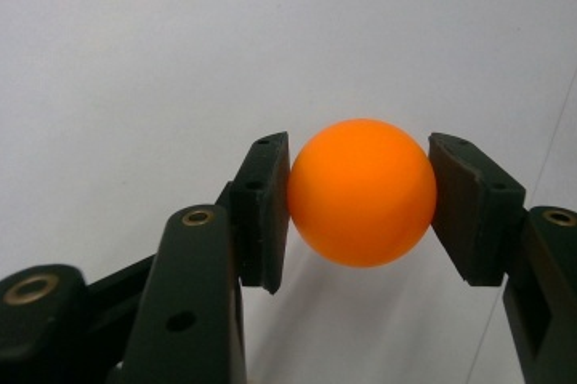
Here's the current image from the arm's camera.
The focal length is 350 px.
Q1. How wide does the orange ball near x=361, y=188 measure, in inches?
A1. 1.5

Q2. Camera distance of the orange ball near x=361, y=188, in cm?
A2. 8.0

